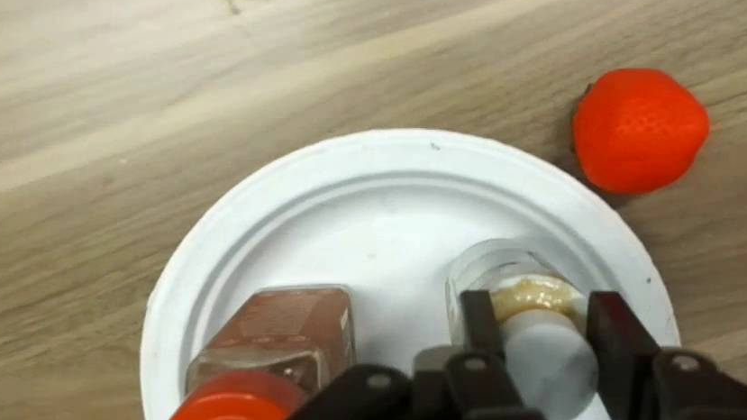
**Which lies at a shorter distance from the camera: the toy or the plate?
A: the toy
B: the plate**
A

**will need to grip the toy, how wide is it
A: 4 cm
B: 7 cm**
A

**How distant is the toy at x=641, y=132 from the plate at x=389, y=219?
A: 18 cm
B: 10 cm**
B

